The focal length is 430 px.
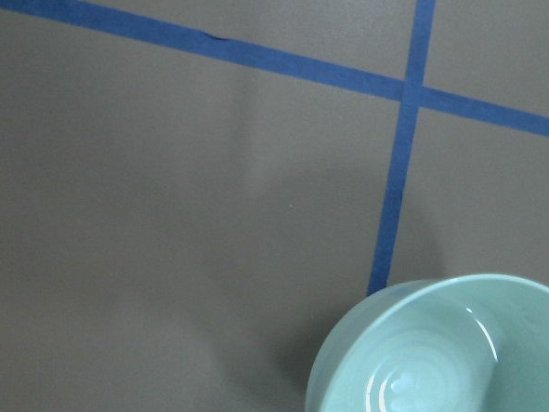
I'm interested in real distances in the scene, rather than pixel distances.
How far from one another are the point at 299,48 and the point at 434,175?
0.088 metres

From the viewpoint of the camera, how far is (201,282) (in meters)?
0.188

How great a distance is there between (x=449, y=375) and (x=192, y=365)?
11.9cm

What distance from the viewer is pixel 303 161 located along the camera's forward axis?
195mm

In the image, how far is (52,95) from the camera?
0.561 ft

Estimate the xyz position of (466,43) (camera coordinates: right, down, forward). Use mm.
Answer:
(94, -79, 209)

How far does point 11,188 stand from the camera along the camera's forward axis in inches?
6.70

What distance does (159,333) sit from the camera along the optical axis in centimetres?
18.6

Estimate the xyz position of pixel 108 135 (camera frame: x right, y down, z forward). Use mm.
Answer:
(-68, -29, 176)

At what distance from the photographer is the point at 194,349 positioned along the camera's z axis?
190 millimetres

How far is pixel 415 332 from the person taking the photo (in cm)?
19.7

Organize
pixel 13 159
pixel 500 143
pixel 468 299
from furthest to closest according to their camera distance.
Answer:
pixel 500 143
pixel 468 299
pixel 13 159

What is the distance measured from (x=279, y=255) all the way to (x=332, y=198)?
0.117 feet

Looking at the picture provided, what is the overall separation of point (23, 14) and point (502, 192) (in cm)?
22.9

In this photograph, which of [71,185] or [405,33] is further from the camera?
[405,33]

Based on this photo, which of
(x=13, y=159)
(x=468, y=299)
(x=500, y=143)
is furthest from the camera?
(x=500, y=143)

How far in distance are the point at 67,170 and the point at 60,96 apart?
0.029 m

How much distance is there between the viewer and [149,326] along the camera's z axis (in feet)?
0.607

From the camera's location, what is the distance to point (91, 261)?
17.8 centimetres

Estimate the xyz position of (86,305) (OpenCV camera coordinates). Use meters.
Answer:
(-0.078, 0.041, 0.179)

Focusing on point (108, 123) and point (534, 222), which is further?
point (534, 222)

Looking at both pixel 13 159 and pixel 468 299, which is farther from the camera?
pixel 468 299

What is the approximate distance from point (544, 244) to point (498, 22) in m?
0.117
